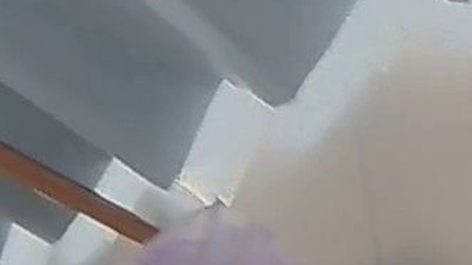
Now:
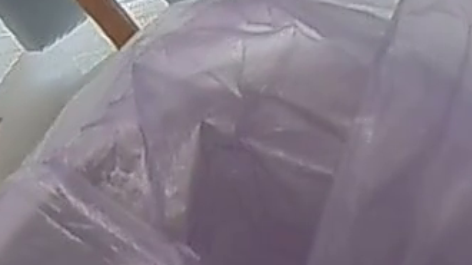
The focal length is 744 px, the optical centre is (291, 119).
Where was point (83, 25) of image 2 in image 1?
[80, 219]
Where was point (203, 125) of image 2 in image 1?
out of view
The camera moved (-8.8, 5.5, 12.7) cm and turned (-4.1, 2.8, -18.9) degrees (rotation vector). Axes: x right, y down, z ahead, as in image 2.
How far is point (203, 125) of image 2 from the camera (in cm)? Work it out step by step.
Same point in image 1: out of view, so can't triangulate
Estimated depth: about 23.1 cm
